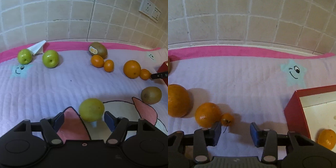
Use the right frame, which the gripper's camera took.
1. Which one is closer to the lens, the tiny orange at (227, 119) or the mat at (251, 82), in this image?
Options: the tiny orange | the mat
the tiny orange
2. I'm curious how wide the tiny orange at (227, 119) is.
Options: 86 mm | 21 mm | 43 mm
21 mm
